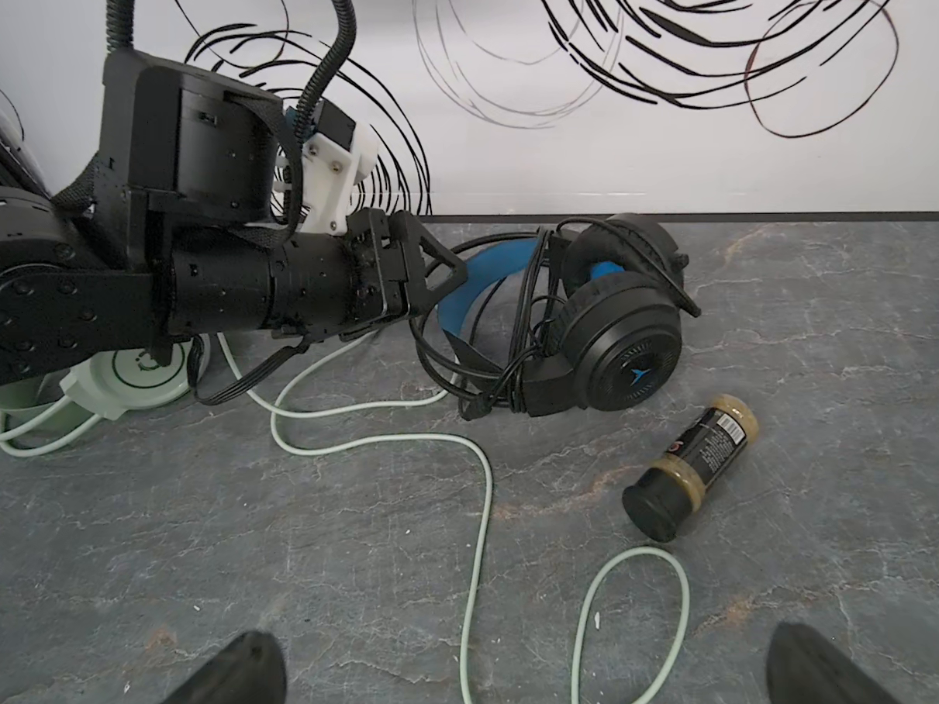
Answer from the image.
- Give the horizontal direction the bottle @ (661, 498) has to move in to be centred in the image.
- left
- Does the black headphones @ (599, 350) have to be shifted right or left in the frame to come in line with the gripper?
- left
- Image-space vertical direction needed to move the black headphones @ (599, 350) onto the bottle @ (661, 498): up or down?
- down
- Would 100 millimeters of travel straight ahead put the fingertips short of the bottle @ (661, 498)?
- yes
